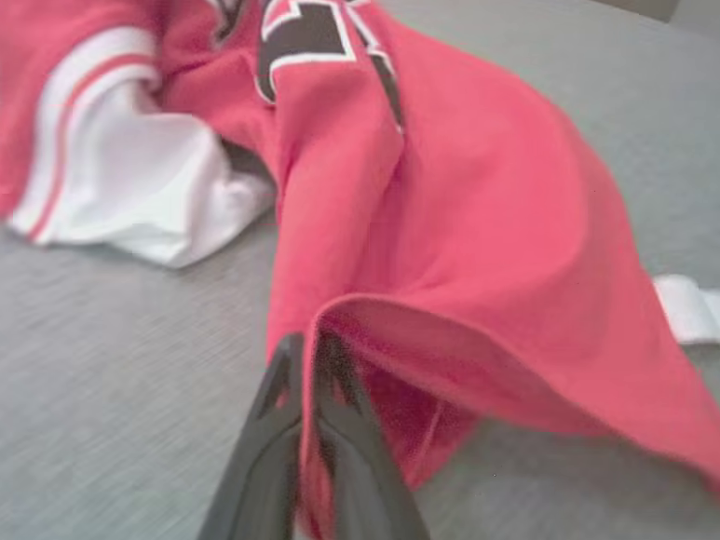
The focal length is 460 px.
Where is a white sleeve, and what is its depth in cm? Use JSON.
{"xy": [135, 189], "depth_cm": 17.7}
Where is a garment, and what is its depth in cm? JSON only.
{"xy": [457, 259], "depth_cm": 14.6}
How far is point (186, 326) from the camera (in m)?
0.157
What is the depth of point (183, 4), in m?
0.181
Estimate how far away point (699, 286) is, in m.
0.189
